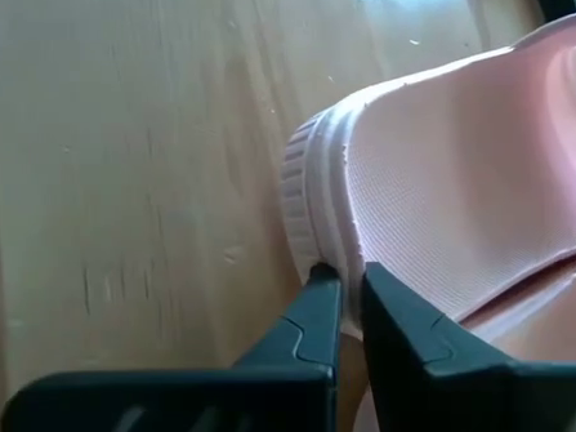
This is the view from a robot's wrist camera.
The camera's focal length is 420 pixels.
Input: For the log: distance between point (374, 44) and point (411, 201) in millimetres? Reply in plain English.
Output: Approximately 84 millimetres.
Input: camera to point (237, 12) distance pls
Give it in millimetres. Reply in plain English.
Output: Depth: 145 millimetres.
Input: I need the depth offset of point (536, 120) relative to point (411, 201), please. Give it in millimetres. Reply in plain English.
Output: Point (536, 120) sits 32 millimetres further back.
